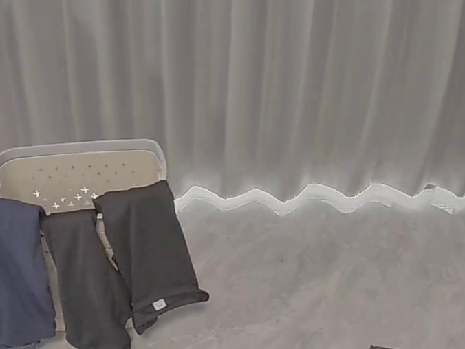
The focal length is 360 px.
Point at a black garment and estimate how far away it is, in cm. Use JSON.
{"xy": [144, 228], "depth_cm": 59.5}
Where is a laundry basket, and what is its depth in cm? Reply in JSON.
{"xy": [65, 177], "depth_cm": 82.6}
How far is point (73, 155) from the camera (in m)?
0.81
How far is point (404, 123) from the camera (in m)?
1.09
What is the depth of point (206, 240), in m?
1.05
